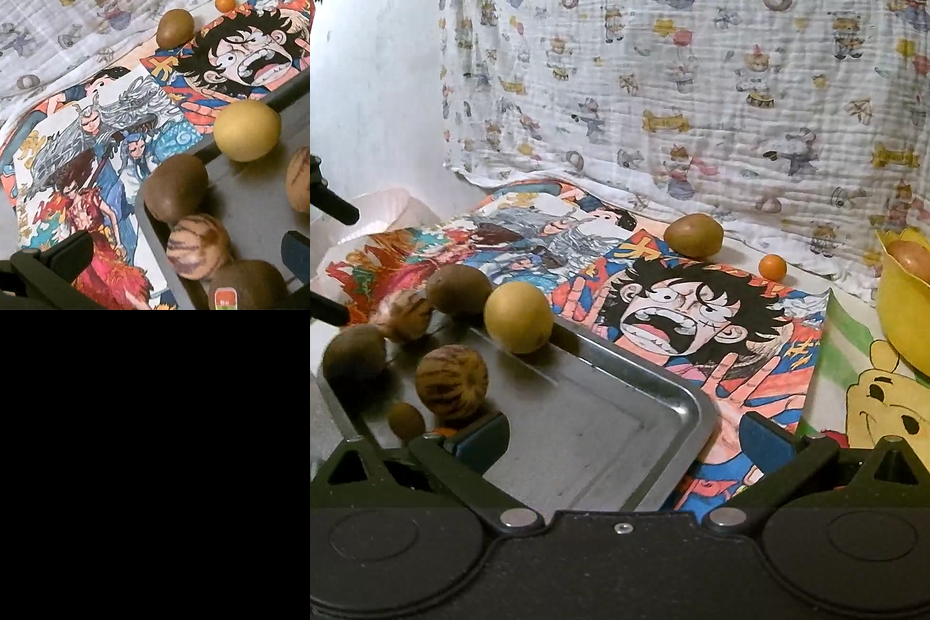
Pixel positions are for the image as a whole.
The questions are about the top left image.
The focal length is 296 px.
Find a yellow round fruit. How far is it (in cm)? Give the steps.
Pixel: (247, 130)
Edge pixels: (213, 136), (281, 125)
Span in pixels = sqrt((281 - 213)^2 + (136 - 125)^2) = 69 px
Real span: about 6.2 cm
Distance = focal length * real span / span in pixels = 296 * 6.2 / 69 = 26.6 cm
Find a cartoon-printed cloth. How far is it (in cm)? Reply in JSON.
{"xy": [237, 56], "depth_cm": 37.6}
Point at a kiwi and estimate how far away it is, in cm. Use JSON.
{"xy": [175, 27], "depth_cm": 40.9}
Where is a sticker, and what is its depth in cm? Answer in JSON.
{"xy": [226, 300], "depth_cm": 17.5}
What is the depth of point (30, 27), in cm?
37.2
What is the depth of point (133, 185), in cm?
31.3
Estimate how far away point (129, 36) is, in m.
0.464
